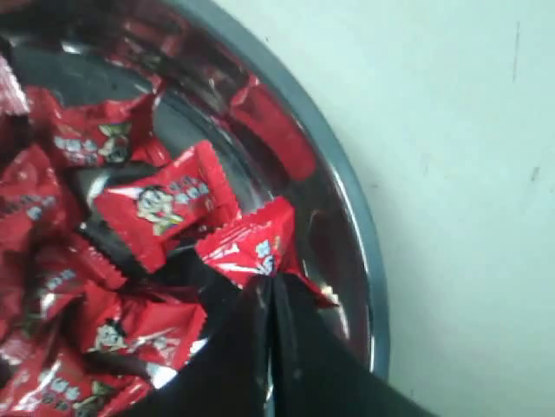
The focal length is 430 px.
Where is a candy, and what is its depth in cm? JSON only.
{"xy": [147, 210], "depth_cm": 14.5}
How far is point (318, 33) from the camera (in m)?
0.17
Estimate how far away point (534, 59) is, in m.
0.20
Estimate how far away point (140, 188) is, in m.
0.14
